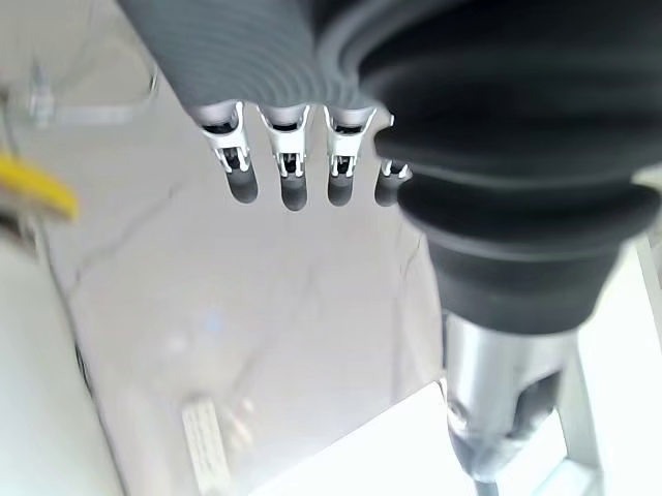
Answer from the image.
Prompt: Find the depth of point x=101, y=65.
Response: 76.1 centimetres.

Prompt: how far between point x=298, y=317 and point x=132, y=392
Response: 41.8 centimetres.

Prompt: i need the depth for point x=334, y=165
Response: 15.6 centimetres.

Prompt: Point x=102, y=76 and point x=9, y=122: which of them is farther from the lens?
Response: Point x=102, y=76.

Prompt: Along the viewing direction, how far away is point x=298, y=317?
Response: 92.7 centimetres.

Prompt: is point x=204, y=122 further away than 4 centimetres from cam
Reply YES or NO.
Response: YES.

Prompt: Tell me how far into the scene point x=132, y=392 sits, measured from the camera.
Response: 70.5 centimetres.

Prompt: Distance between point x=334, y=165 and point x=101, y=65 please
Response: 92.4 centimetres.

